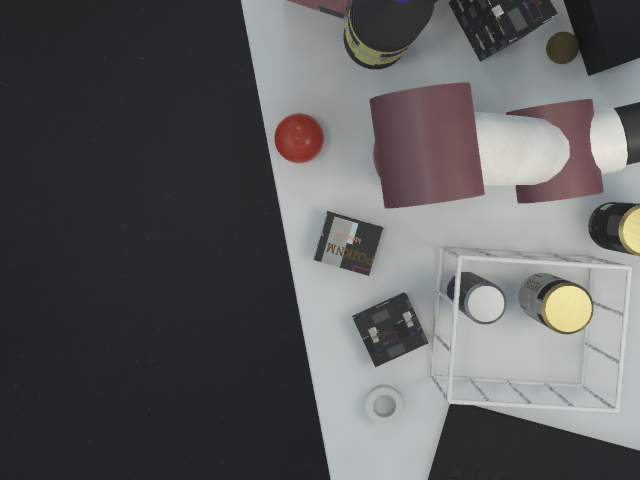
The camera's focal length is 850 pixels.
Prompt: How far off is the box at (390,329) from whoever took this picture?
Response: 1.162 m

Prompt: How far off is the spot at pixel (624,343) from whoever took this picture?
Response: 1.056 m

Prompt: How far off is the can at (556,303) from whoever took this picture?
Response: 1.069 m

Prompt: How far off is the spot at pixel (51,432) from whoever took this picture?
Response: 2.049 m

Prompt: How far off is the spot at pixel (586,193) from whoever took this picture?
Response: 0.931 m

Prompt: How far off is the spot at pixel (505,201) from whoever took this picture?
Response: 1.182 m

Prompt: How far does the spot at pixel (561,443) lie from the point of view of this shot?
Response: 1.194 m

